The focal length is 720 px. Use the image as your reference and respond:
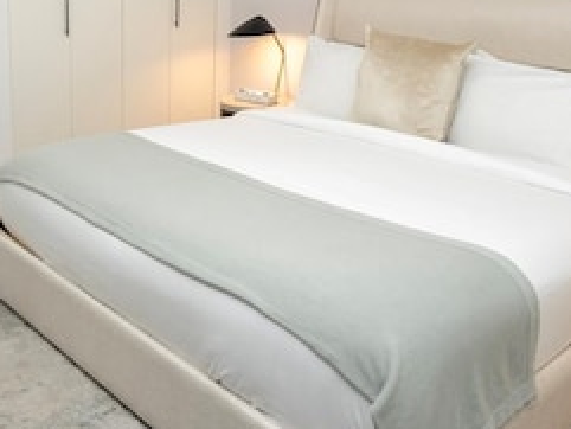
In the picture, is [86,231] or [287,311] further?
[86,231]

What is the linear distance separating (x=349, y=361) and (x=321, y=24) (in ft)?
8.75

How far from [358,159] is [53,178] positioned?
113 centimetres

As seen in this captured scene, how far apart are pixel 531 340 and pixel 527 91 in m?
1.35

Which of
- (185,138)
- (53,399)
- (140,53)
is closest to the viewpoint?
(53,399)

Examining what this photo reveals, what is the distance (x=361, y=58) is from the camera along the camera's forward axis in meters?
3.40

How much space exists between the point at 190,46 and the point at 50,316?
2.46m

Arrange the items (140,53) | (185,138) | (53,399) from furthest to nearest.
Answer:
(140,53) > (185,138) > (53,399)

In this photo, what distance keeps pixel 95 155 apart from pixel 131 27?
1.71m

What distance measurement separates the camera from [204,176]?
7.91ft

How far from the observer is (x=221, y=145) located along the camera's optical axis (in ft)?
9.39

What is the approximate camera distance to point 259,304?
1715mm

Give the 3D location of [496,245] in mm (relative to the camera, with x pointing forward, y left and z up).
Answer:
(2025, -534, -68)

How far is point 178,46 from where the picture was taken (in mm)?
4329

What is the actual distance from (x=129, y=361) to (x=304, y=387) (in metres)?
0.67

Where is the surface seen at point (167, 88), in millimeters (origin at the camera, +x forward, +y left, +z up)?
(4356, 747, 784)

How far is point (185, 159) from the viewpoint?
2.59m

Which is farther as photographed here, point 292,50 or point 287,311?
point 292,50

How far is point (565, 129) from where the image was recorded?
2.82 m

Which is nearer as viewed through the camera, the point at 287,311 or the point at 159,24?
the point at 287,311

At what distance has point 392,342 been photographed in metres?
1.57

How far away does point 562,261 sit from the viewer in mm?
2068

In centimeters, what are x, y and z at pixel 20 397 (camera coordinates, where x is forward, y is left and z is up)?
(219, 82, -56)
